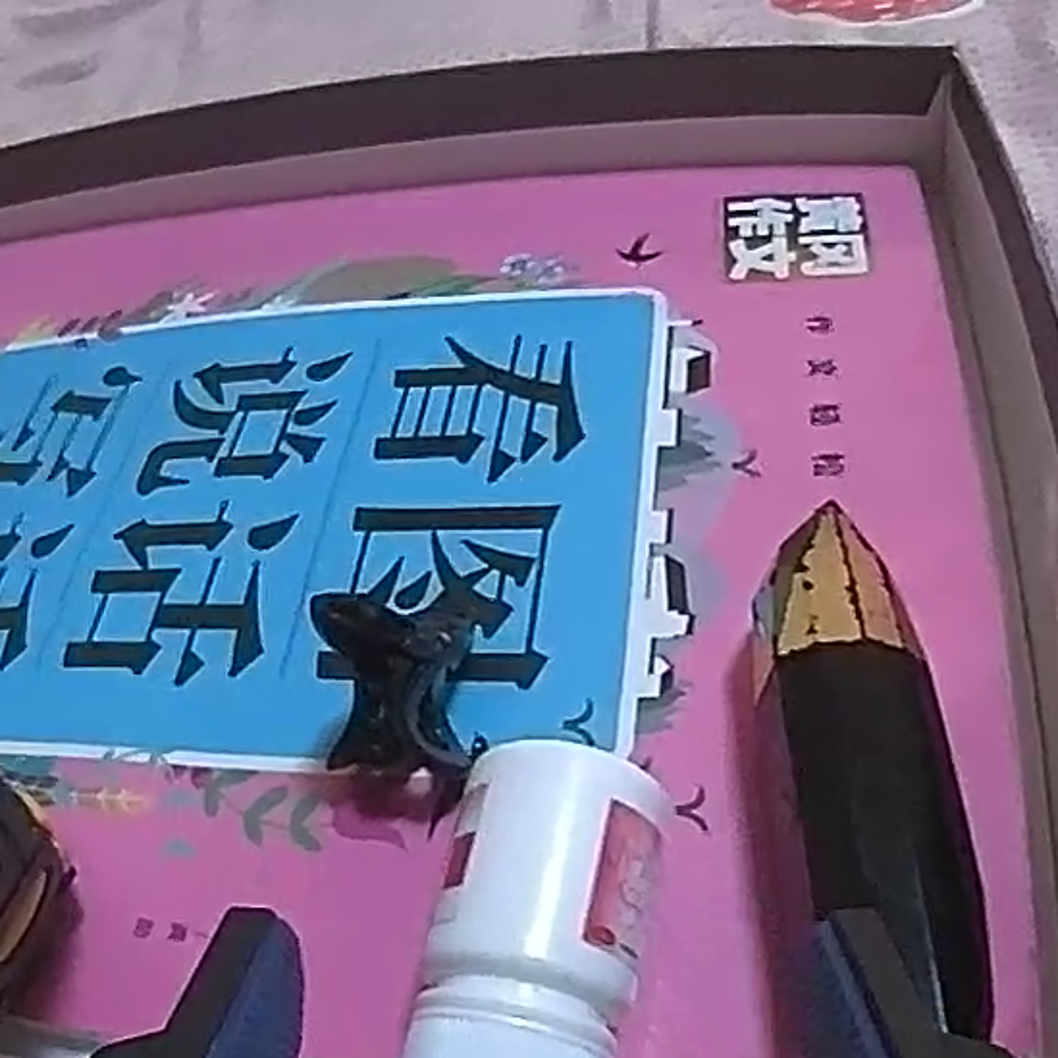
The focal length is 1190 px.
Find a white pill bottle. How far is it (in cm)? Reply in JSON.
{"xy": [534, 945], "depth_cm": 13.2}
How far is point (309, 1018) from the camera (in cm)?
15.7
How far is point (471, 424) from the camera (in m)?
0.22
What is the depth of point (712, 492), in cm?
20.3
